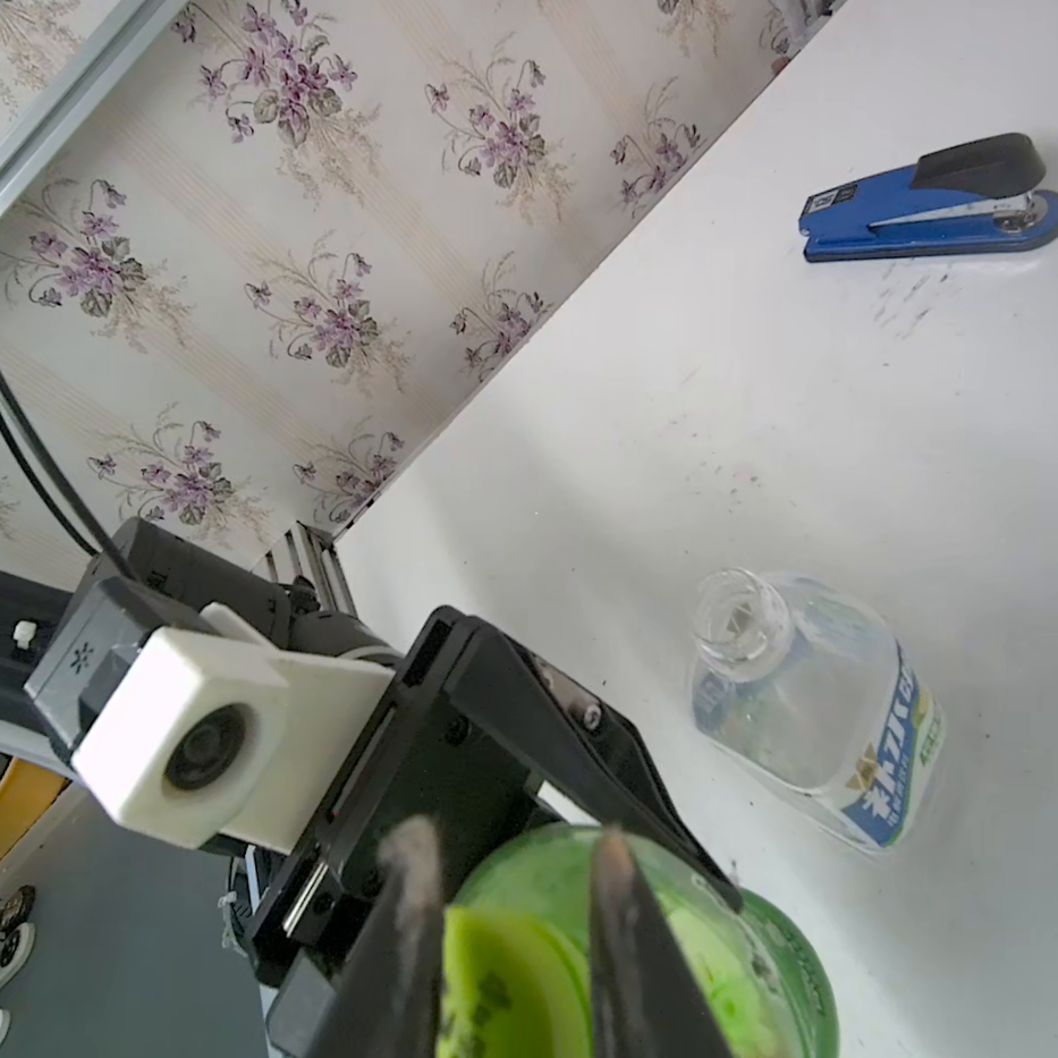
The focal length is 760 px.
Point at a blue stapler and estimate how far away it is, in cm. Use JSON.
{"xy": [957, 204], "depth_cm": 46.6}
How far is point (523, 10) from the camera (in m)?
0.69
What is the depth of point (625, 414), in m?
0.60
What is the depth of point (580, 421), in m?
0.62
